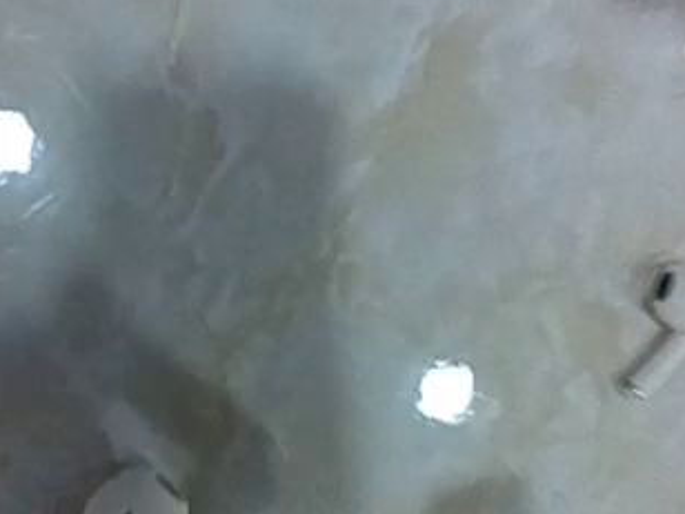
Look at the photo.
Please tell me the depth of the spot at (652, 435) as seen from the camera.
0.158m
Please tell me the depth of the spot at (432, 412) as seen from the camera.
0.140m
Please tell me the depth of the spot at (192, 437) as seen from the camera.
0.127m
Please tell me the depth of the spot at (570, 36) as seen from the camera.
0.140m
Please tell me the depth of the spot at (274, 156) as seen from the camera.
0.125m
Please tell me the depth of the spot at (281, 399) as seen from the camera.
0.131m
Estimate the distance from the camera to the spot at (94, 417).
0.121m
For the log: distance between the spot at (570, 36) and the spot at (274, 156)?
0.063m
